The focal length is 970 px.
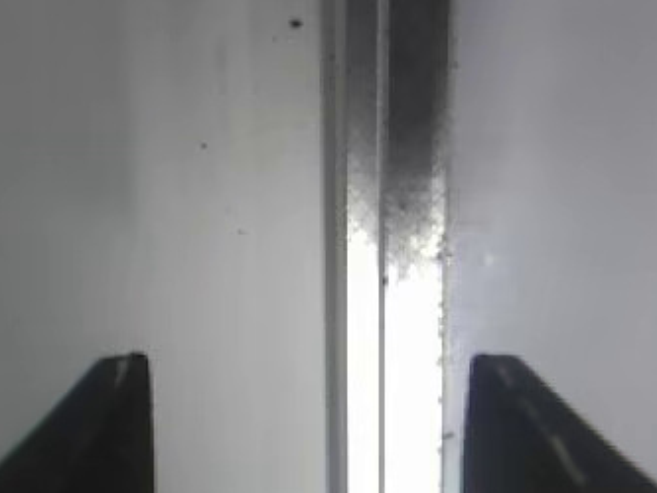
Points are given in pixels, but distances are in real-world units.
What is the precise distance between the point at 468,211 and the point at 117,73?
0.061 metres

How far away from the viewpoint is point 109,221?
6.32 inches

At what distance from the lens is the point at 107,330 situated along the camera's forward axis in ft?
0.550

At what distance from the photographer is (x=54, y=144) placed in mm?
155

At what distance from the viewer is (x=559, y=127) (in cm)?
15.6

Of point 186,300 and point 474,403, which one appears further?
point 186,300

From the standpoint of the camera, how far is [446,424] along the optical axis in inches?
6.88

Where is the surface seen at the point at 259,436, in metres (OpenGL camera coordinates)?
(-0.013, -0.034, -0.177)

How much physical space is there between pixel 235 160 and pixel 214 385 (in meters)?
0.042

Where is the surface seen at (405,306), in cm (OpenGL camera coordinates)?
(1.3, -1.0, -16.6)

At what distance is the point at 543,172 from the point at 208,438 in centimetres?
7.5

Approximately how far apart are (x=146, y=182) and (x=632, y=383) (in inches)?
3.55

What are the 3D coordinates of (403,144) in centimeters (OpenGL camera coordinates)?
(1.2, 1.6, -15.6)

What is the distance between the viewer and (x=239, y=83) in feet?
0.503

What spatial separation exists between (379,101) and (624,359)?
63mm

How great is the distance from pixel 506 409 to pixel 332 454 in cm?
7.9

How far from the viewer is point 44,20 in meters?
0.148

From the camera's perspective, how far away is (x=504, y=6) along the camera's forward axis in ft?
0.488

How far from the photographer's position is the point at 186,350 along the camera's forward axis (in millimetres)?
170

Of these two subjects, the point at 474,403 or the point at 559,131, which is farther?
the point at 559,131

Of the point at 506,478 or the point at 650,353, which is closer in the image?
the point at 506,478
